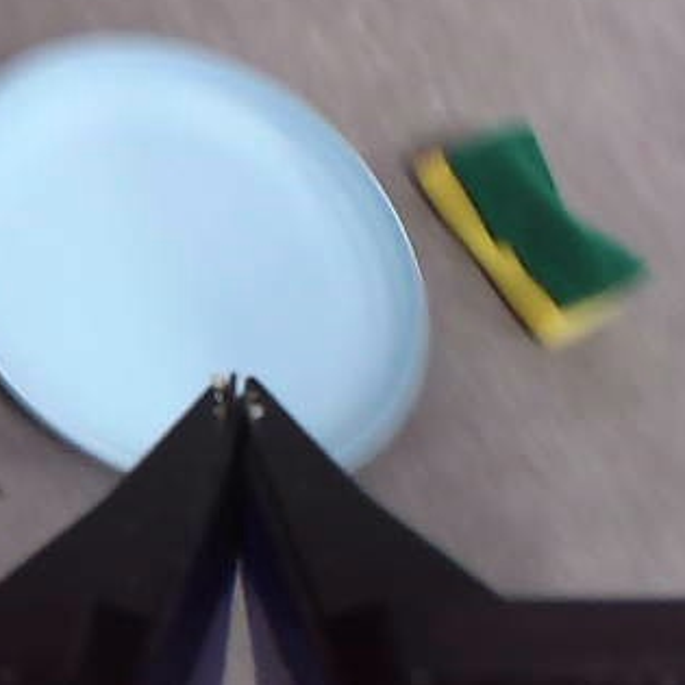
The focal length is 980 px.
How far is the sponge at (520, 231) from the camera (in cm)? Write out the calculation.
Physical size ≈ 4.9 cm
Opposite edges: (477, 264), (562, 199)
Apparent size = √((562 - 477)² + (264 - 199)²) = 107 px
Depth = focal length · physical size / apparent size = 980 · 4.9 / 107 = 44.9 cm
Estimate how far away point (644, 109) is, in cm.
64.1
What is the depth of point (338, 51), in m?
0.53
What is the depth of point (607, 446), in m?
0.45
